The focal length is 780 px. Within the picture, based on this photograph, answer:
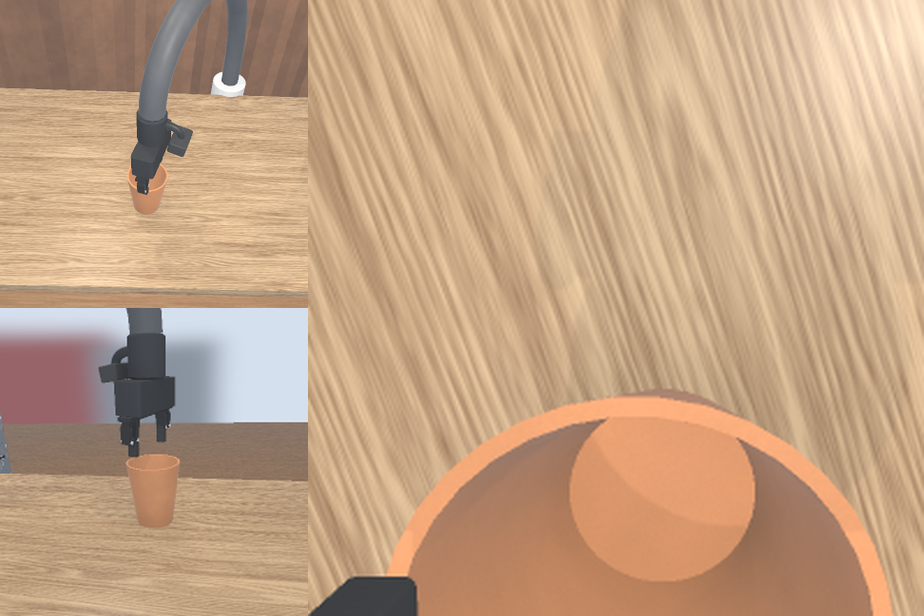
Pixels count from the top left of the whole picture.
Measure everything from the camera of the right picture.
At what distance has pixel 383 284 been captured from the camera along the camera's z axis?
8.64 inches

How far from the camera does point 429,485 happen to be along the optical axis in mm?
220

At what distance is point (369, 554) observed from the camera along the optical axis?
22.3cm

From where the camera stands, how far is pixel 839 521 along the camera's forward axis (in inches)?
4.49

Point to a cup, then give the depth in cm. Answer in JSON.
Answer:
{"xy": [642, 600], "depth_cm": 20.0}

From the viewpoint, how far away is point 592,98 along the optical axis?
0.21 meters

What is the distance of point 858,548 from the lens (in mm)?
114

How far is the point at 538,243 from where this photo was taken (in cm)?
21.5

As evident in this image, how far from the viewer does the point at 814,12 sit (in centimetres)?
20.5

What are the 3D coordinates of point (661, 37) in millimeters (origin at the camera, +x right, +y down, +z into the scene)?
(13, -69, 210)
